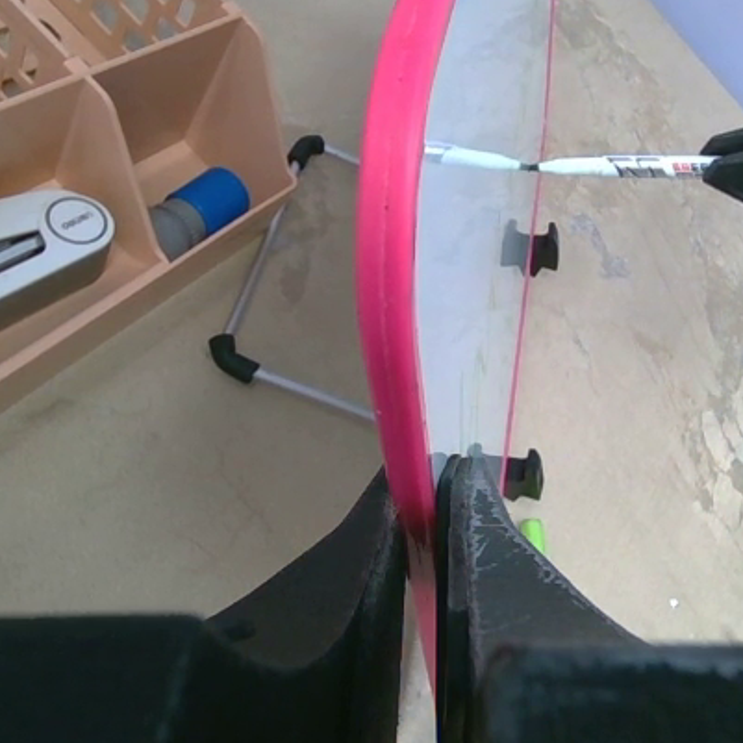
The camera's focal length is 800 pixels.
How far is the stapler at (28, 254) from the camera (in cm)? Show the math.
Physical span ≈ 3.9 cm
Edges: (1, 201), (53, 301)
Span in the image = √((53 - 1)² + (301 - 201)²) = 113 px
Distance = focal length × physical span / span in the image = 800 × 3.9 / 113 = 27.6 cm
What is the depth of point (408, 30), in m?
0.098
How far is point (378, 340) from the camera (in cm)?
9.8
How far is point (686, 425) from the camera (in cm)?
52.9
